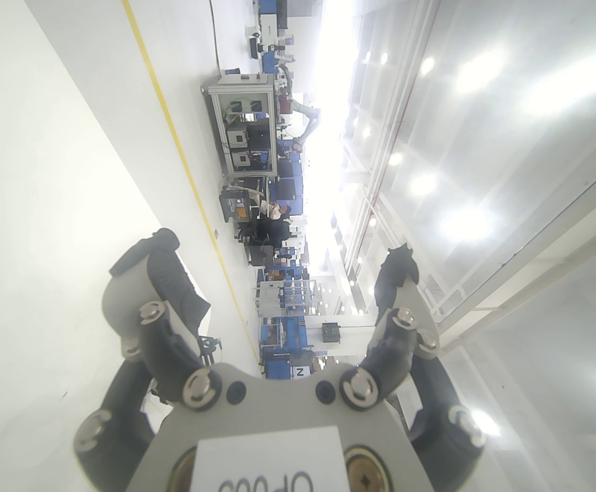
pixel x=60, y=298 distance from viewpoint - 0.32 meters.
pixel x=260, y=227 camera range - 4.43 meters.
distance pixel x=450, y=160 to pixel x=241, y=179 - 4.17 meters.
